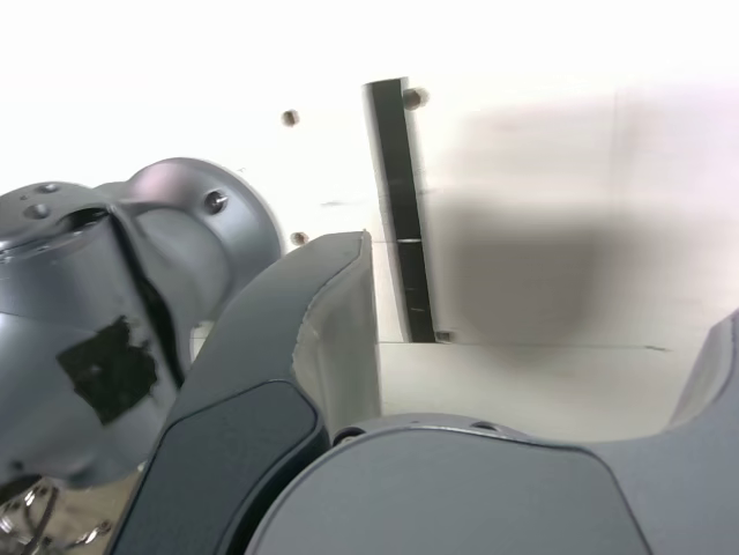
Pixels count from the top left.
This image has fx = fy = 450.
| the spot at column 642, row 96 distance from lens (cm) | 19 |
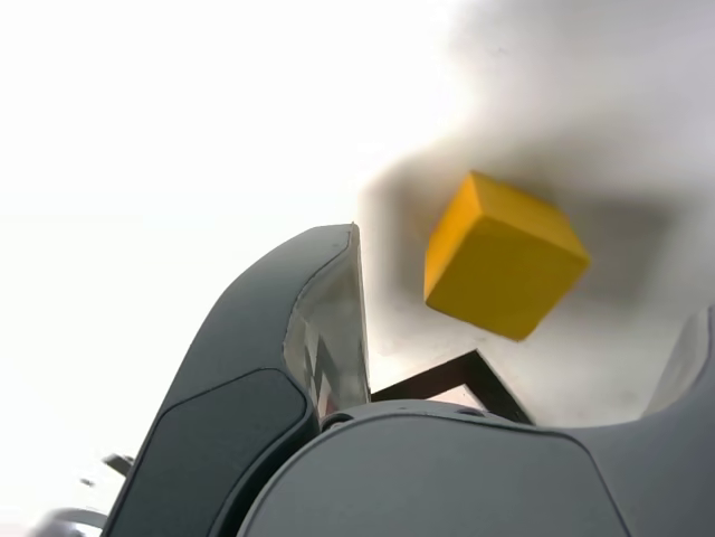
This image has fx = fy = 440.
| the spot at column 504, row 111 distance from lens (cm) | 16 |
